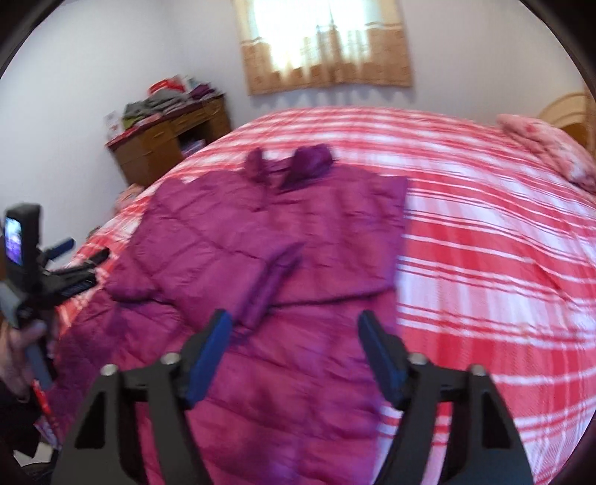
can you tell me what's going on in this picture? a purple quilted jacket is laid out on a bed with a red and white patterned cover, with gripper jaws in front and a hand holding another device at the left.
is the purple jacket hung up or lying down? it's lying down on the bed, with part of it folded over.
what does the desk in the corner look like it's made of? it looks like it's made of wood.
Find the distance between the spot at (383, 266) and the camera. 190 millimetres
